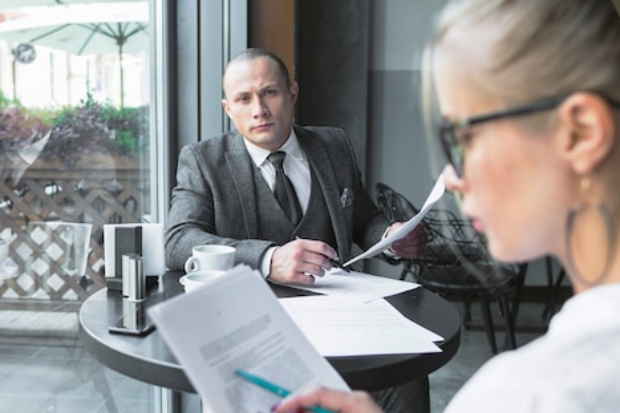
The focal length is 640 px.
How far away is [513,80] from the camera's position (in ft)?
1.84

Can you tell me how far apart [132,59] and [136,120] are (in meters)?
0.20

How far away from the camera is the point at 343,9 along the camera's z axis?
412cm

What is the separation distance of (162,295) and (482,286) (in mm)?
2107

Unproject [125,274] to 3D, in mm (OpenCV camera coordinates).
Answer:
(-401, 147, 1410)

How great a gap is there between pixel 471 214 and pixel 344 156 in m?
1.46

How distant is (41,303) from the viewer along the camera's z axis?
1702 millimetres

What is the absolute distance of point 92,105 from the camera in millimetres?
1870

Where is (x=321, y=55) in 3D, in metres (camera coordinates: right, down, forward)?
(0.08, -0.97, 4.11)

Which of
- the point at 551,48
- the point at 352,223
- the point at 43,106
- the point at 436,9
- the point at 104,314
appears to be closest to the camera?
the point at 551,48

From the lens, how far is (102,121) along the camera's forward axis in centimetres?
193

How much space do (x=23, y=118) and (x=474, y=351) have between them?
2.75 metres

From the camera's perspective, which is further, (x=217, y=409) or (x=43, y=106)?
(x=43, y=106)

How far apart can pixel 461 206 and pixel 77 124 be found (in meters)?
1.37

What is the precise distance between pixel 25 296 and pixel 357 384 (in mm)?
1005

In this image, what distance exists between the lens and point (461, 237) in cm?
392

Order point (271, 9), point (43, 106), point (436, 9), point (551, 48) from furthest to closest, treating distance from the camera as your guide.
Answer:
point (271, 9), point (43, 106), point (436, 9), point (551, 48)

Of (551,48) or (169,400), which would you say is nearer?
(551,48)

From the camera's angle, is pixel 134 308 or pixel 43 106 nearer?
pixel 134 308

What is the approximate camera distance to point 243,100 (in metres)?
1.92

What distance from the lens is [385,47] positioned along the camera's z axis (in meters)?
4.41

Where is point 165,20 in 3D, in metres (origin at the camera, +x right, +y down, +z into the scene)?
(-0.48, -0.61, 2.11)

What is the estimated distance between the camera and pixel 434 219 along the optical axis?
12.9 ft
